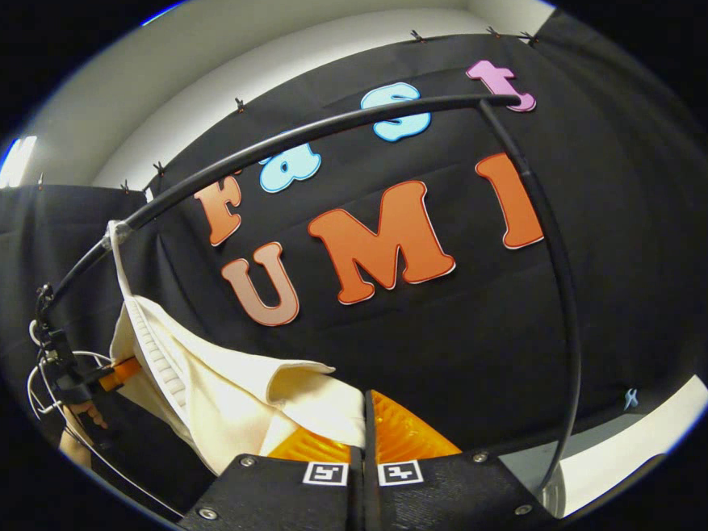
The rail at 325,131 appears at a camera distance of 8.0 in.
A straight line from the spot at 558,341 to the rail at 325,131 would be 37.4 in long.
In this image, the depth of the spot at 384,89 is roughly 26.7 in.
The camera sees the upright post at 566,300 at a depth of 8.6 in.
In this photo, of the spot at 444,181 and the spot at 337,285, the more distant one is the spot at 337,285.
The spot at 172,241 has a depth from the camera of 40.3 in.
